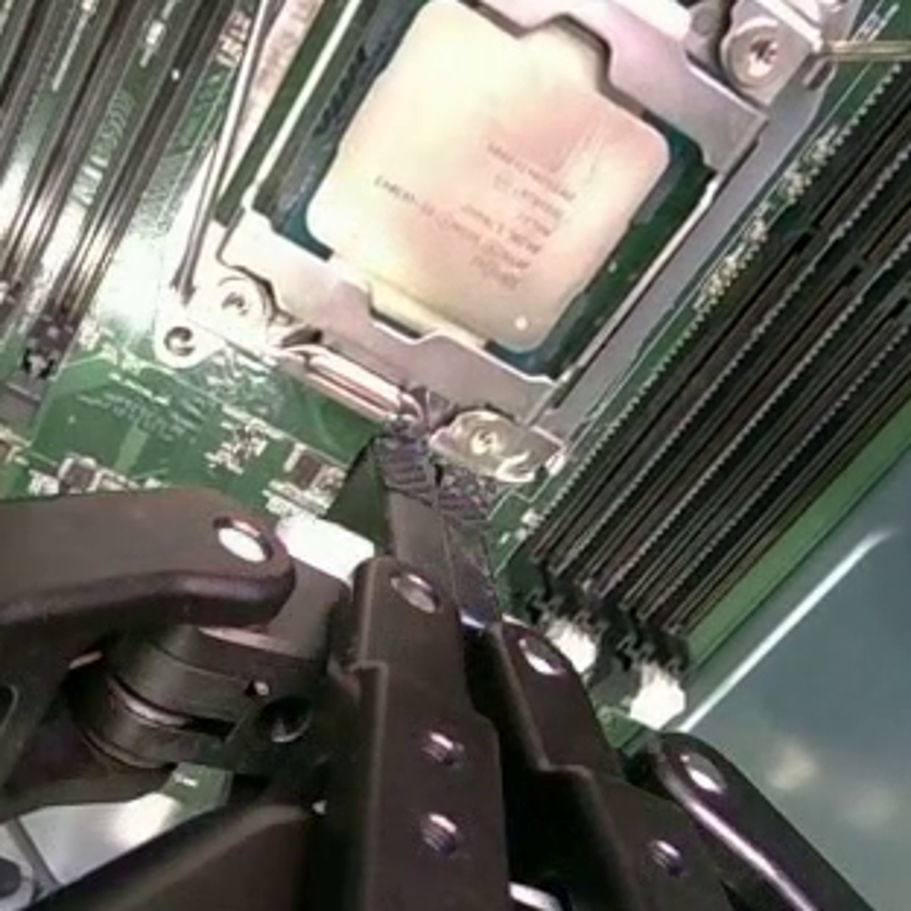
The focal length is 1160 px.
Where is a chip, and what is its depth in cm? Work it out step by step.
Pixel: (486, 179)
Opposite edges: (399, 320), (577, 35)
Size in the image = sqrt((577 - 399)**2 + (320 - 35)**2) = 336 px
True size ~ 4.7 cm
Depth = focal length * true size / size in the image = 1160 * 4.7 / 336 = 16.2 cm
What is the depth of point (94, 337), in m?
0.193
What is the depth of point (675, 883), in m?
0.091
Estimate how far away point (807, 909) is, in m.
0.105
